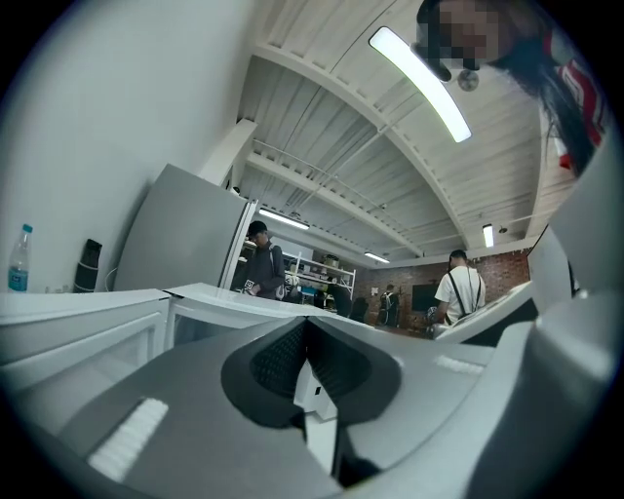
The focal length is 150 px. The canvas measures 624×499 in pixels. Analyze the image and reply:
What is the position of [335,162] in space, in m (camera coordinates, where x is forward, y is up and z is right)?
(1.997, 1.277, 0.376)

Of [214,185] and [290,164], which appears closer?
[214,185]

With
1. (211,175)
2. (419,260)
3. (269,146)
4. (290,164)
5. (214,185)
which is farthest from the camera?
(419,260)

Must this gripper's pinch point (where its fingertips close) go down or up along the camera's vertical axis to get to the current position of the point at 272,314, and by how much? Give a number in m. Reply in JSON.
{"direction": "down", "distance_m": 0.072}

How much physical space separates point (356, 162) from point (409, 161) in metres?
0.745

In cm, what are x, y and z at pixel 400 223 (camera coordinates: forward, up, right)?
(305.3, 55.3, 205.6)

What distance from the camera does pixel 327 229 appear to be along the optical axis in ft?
13.433

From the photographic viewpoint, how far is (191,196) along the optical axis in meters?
0.577

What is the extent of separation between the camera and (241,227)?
0.718 metres

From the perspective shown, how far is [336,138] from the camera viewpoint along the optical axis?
1634 millimetres

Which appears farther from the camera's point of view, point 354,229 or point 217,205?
point 354,229

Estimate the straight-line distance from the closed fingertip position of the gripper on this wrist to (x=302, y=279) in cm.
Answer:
375.8

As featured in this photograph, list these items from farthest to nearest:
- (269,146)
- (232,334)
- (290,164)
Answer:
1. (290,164)
2. (269,146)
3. (232,334)

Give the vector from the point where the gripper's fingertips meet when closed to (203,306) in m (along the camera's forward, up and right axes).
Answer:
(0.085, -0.041, -0.179)

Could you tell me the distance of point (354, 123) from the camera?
4.516 ft

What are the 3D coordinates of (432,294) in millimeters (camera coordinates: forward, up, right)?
(2916, -1161, 2987)

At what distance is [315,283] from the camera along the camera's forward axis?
3.850 meters

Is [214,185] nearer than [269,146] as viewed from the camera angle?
Yes

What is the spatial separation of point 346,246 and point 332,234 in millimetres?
518

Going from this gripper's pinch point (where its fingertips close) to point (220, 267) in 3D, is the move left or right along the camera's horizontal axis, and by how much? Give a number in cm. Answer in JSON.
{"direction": "left", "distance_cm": 44.0}

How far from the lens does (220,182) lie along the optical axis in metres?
1.217

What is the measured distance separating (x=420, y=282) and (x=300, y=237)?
3.508m

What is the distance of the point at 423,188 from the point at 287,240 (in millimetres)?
3414

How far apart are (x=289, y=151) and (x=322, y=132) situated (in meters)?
0.605

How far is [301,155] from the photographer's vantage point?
199.3 cm

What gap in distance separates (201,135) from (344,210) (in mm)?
2453

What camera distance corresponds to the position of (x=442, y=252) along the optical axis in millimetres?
3412
